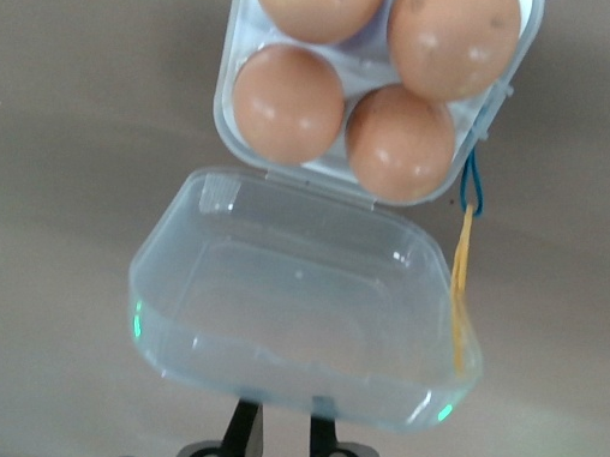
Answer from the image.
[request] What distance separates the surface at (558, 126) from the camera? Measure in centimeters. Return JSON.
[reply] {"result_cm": 21.4}
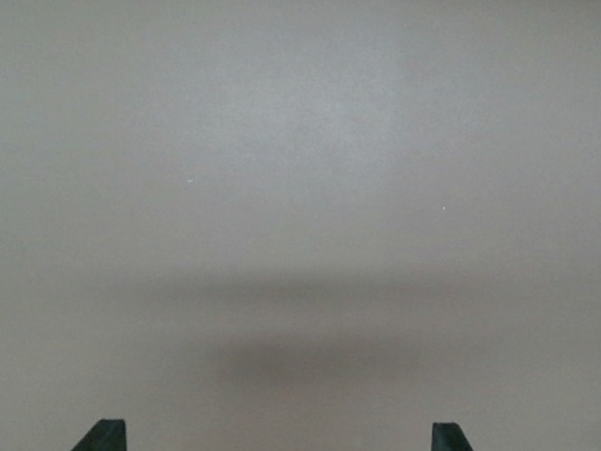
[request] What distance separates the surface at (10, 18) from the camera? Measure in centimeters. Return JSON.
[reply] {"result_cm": 55.4}
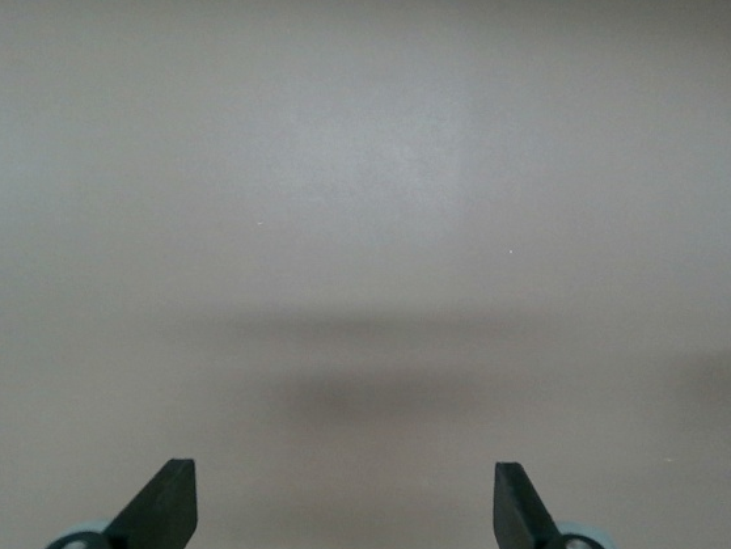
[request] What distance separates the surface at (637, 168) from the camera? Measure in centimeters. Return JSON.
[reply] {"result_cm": 54.3}
